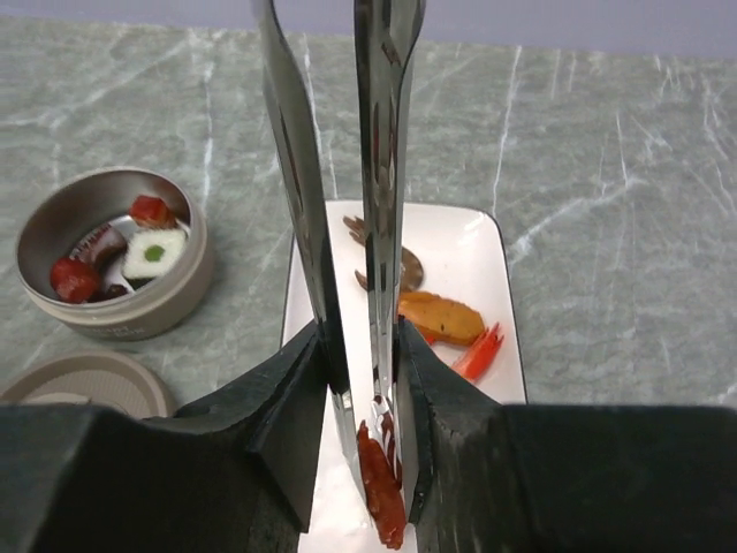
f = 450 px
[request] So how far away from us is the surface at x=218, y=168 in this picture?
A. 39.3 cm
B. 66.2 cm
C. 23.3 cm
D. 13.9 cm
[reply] A. 39.3 cm
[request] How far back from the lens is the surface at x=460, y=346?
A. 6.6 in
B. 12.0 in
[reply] B. 12.0 in
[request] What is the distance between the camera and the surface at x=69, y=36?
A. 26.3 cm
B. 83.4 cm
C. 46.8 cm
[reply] C. 46.8 cm
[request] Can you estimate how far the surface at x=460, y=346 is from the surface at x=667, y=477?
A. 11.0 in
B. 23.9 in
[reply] A. 11.0 in
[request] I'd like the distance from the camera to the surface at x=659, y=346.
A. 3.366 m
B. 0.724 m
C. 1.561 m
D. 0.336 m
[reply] D. 0.336 m
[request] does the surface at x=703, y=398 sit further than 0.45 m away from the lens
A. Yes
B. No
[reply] B. No
